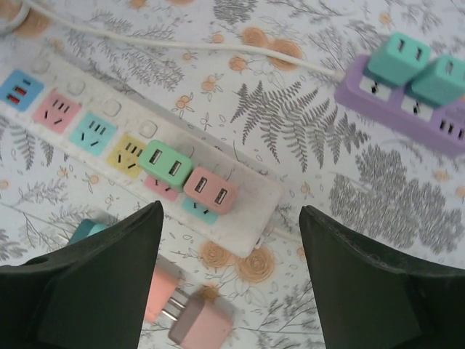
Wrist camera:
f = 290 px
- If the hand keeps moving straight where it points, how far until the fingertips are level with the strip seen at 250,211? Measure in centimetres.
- around 6.5cm
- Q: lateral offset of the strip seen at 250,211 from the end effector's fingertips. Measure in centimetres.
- right: 1.7cm
